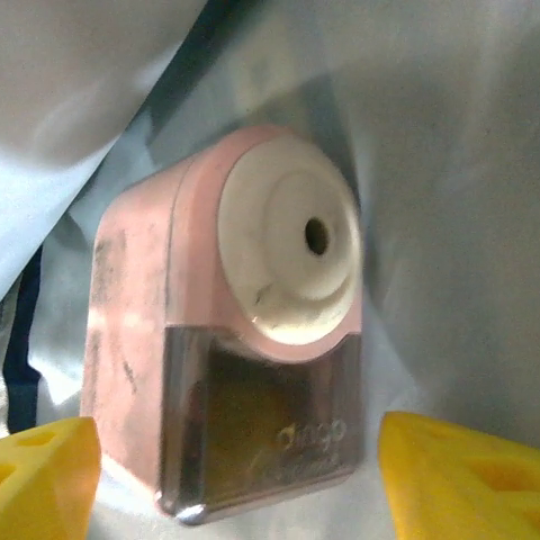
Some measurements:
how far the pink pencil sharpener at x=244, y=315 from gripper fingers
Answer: 2.8 centimeters
